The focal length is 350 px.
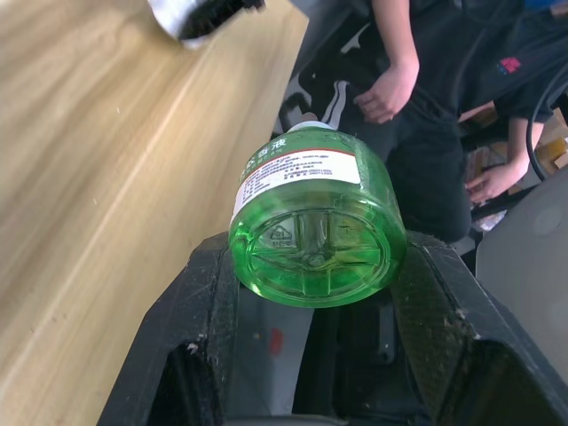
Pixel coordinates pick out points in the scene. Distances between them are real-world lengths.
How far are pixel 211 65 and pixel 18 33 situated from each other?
0.569 feet

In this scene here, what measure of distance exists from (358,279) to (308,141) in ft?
0.130

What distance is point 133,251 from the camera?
0.254 metres

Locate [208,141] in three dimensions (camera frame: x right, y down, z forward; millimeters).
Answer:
(-71, -68, 337)

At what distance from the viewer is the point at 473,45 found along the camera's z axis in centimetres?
83.5

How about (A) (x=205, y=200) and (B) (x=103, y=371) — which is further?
(A) (x=205, y=200)

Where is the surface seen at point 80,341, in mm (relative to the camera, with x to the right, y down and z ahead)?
(-125, 80, 214)

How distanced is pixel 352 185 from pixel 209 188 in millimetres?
249

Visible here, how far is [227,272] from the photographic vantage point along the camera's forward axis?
8.0 centimetres

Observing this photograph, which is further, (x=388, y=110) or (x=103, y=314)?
(x=388, y=110)

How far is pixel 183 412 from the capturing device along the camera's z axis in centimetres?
6.0

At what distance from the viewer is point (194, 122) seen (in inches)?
13.26

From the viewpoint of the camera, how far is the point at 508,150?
0.895 meters

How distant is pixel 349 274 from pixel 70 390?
0.653 ft

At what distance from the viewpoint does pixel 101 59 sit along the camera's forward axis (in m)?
0.305

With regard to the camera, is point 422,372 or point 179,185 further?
point 179,185

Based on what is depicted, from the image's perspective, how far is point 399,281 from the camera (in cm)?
8.9
